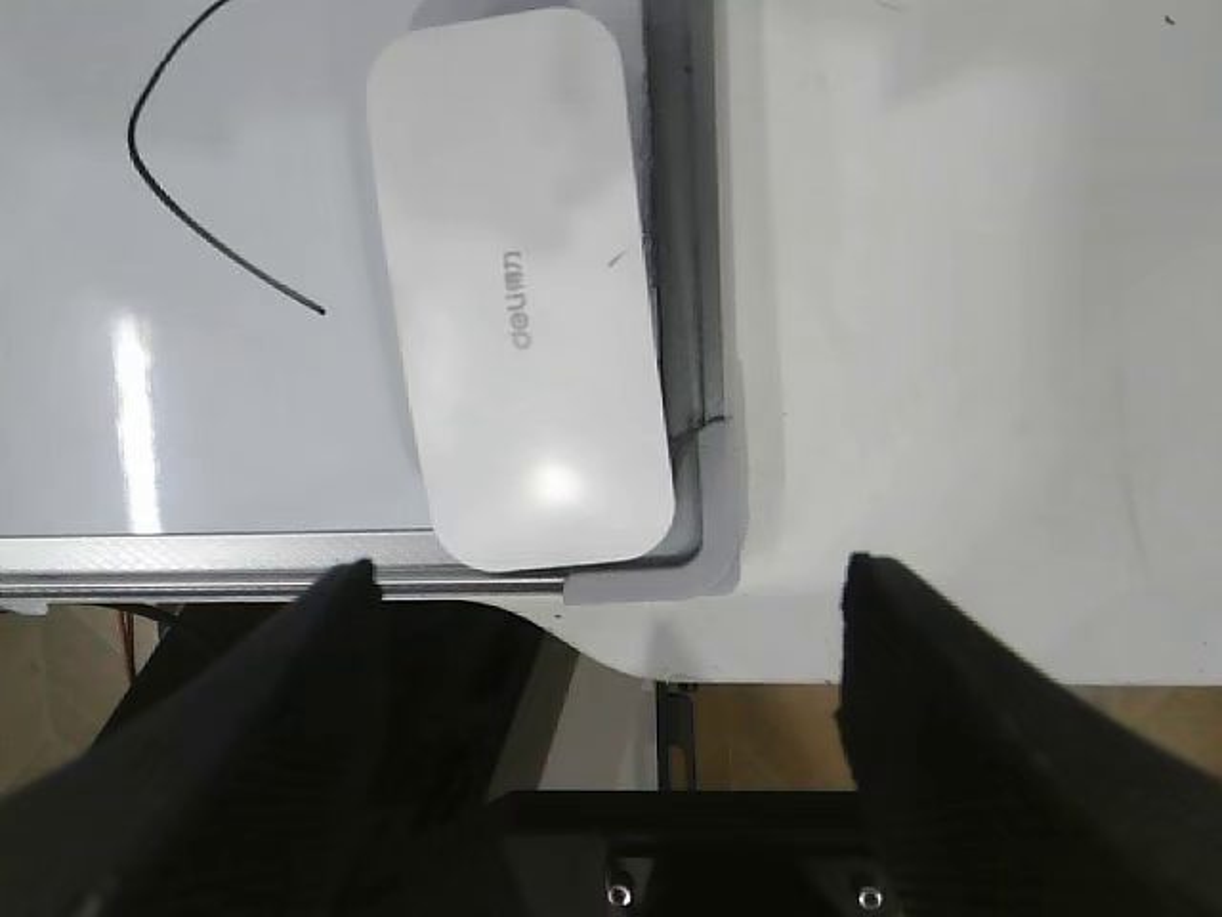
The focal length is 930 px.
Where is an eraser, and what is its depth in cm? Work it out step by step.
Pixel: (518, 287)
Edges: (394, 308), (648, 278)
Apparent size = sqrt((648 - 394)^2 + (308 - 278)^2) = 256 px
Real size ≈ 5.9 cm
Distance = focal length * real size / apparent size = 930 * 5.9 / 256 = 21.4 cm
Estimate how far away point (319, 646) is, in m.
0.097
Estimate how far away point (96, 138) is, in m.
0.249
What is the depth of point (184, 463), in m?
0.260
